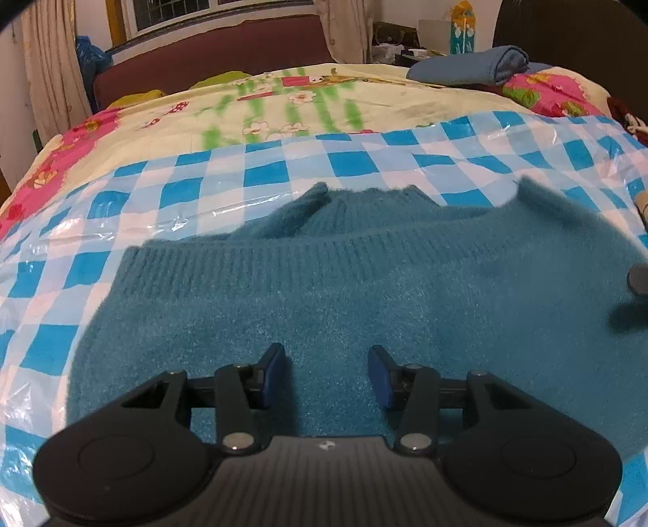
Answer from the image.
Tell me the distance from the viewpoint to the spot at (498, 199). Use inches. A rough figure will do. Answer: 12 inches
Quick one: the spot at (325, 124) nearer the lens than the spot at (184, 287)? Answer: no
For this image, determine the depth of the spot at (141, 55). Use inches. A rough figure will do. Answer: 48 inches
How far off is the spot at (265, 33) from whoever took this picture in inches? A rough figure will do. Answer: 53 inches
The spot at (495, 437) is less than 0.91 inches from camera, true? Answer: no
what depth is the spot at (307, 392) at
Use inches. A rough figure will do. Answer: 5 inches
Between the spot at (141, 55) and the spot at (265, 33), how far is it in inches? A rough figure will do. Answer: 32 inches
